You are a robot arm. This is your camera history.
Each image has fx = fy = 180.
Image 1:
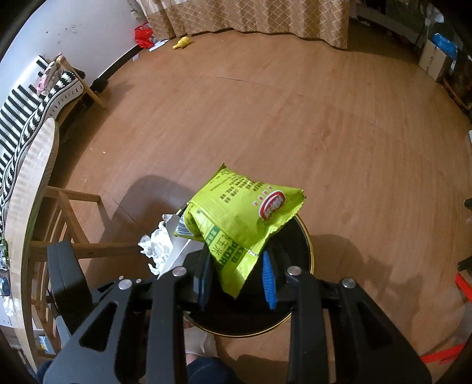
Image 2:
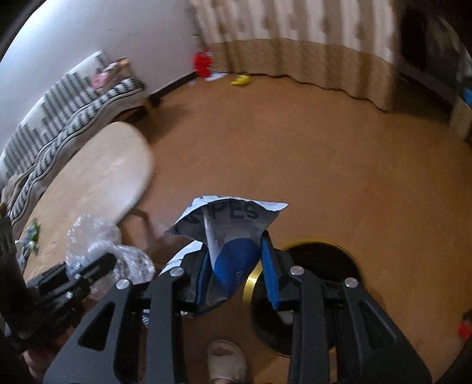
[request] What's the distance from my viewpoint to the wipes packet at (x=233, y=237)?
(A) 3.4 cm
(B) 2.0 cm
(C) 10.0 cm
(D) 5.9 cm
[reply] C
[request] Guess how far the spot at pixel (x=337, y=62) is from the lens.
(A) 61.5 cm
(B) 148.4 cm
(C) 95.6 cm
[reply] C
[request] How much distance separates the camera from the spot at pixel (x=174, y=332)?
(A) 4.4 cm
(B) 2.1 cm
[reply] A
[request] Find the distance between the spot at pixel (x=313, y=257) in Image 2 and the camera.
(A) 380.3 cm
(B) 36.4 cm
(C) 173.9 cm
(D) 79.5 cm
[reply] B
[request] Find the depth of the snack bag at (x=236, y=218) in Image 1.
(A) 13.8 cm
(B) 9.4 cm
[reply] B
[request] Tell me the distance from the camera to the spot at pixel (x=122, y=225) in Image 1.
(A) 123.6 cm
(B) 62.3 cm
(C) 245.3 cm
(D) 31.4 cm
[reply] B
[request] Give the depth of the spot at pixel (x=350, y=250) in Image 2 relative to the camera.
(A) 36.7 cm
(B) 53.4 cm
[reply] B
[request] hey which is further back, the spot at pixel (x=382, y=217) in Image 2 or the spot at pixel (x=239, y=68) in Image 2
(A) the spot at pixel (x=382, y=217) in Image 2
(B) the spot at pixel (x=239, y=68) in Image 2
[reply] B
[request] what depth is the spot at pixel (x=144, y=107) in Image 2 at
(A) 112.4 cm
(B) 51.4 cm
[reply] A
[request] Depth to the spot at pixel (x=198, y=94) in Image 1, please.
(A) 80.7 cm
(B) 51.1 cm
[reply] A
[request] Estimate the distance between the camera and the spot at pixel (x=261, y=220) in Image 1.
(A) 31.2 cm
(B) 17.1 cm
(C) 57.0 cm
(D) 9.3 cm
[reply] D
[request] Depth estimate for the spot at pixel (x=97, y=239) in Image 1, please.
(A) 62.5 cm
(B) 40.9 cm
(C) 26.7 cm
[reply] A
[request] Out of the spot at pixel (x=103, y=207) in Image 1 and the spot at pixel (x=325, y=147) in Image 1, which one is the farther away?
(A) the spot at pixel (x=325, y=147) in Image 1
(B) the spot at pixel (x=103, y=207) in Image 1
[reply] B
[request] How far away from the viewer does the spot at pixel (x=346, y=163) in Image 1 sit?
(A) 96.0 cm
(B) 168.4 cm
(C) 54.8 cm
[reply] C
